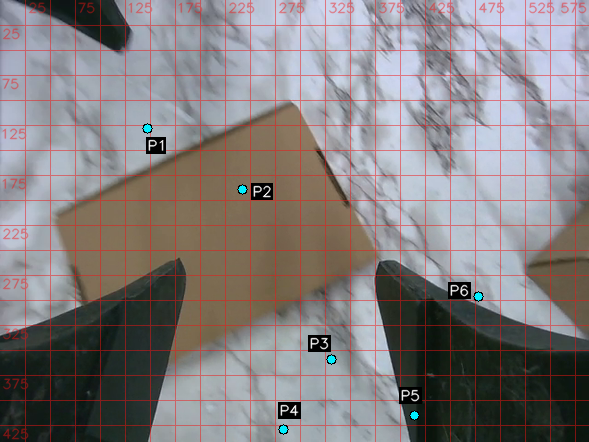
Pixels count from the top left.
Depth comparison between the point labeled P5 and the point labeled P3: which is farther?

The point labeled P3.

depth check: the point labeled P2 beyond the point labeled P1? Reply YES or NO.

NO.

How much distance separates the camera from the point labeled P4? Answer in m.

Roughly 0.261 m.

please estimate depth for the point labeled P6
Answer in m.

Roughly 0.276 m.

